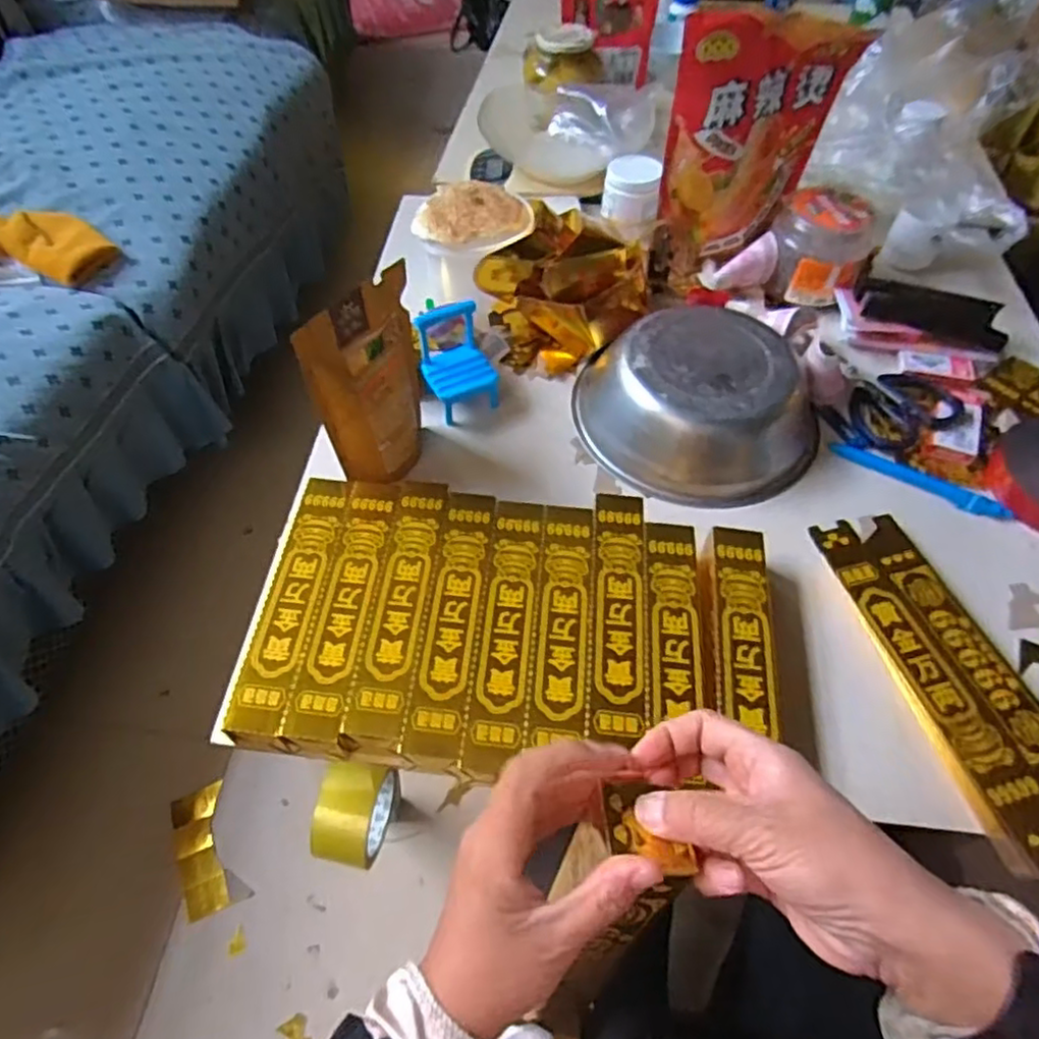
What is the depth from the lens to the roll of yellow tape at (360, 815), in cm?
62.5
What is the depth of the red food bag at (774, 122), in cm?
75.0
